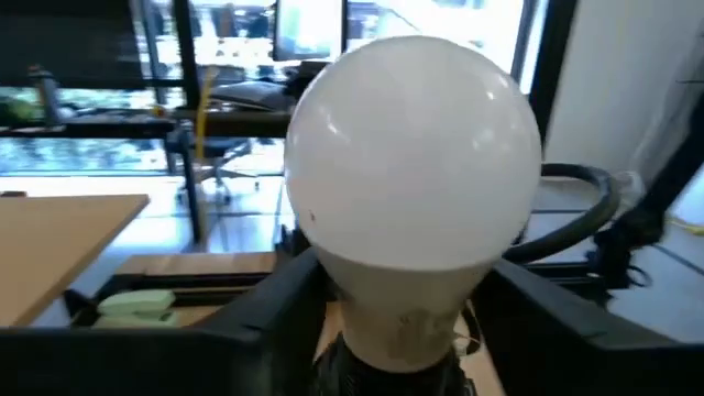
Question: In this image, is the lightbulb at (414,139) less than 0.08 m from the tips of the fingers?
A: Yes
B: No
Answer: A: Yes

